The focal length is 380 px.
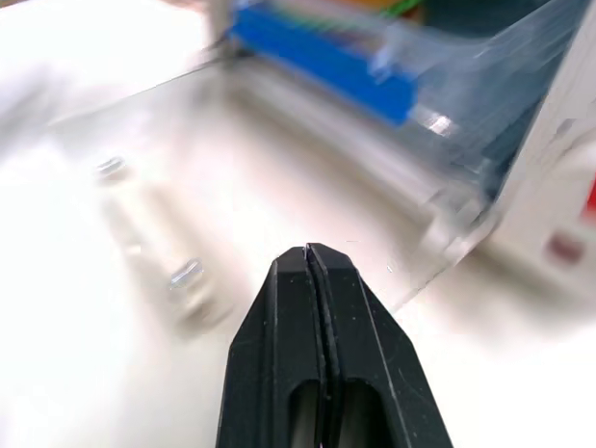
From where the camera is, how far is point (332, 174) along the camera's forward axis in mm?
246

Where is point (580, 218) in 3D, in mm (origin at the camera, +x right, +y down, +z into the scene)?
(103, -2, 140)

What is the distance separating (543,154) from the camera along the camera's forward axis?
0.469 feet

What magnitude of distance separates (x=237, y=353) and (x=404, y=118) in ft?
0.486

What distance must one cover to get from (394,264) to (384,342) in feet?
0.445

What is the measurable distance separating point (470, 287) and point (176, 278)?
14.6 centimetres

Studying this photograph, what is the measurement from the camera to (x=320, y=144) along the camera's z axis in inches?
10.59

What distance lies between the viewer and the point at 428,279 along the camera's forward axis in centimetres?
18.7

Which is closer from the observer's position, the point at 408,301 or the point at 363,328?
the point at 363,328

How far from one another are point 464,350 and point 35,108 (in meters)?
0.390

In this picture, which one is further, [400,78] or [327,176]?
[327,176]

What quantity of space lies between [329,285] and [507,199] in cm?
12.6

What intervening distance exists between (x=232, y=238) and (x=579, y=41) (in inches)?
6.66

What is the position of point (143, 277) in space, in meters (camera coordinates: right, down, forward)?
(-0.081, 0.028, 0.199)

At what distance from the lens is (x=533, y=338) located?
16.5 centimetres

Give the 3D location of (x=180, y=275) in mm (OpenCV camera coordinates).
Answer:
(-61, 27, 198)

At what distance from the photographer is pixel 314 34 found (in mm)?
207

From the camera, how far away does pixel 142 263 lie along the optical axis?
0.673 ft

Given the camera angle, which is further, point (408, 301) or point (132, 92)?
point (132, 92)

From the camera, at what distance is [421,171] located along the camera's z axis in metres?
0.200

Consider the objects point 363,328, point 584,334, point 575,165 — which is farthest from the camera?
point 584,334

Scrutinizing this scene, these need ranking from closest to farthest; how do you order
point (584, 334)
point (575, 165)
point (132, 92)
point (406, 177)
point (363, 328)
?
1. point (363, 328)
2. point (575, 165)
3. point (584, 334)
4. point (406, 177)
5. point (132, 92)

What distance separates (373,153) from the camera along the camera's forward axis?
0.222 metres
